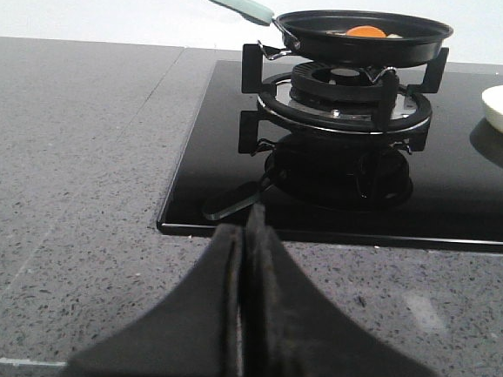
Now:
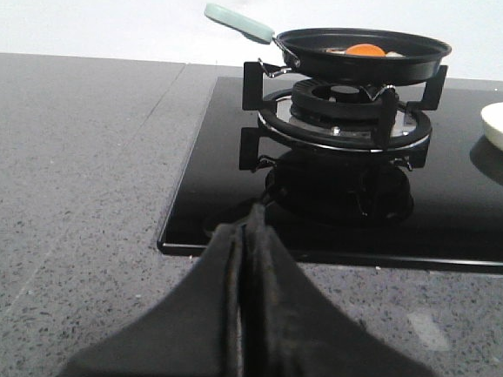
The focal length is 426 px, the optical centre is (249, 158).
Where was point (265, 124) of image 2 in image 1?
[265, 107]
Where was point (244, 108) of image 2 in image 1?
[244, 91]
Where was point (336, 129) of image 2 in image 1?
[336, 112]
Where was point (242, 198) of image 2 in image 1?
[241, 179]
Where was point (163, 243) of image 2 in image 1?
[162, 223]
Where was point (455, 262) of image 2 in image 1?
[454, 241]
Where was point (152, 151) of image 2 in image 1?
[151, 133]
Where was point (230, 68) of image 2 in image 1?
[229, 52]
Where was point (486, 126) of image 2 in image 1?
[486, 108]
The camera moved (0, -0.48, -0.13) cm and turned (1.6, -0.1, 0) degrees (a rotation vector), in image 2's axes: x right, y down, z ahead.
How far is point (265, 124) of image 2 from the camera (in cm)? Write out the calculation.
Match in image 1: (265, 107)
Lens distortion: small
Corrected for the turn = (265, 107) rotated by (-1.6, 0.1, 0) degrees = (266, 119)
Disparity in y = 119 - 124 = -5 px, too small to triangulate
Estimated depth ≈ 43.1 cm
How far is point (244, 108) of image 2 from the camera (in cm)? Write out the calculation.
Match in image 1: (244, 91)
Lens distortion: small
Corrected for the turn = (244, 91) rotated by (-1.6, 0.1, 0) degrees = (245, 103)
Disparity in y = 103 - 108 = -5 px, too small to triangulate
Estimated depth ≈ 44.1 cm
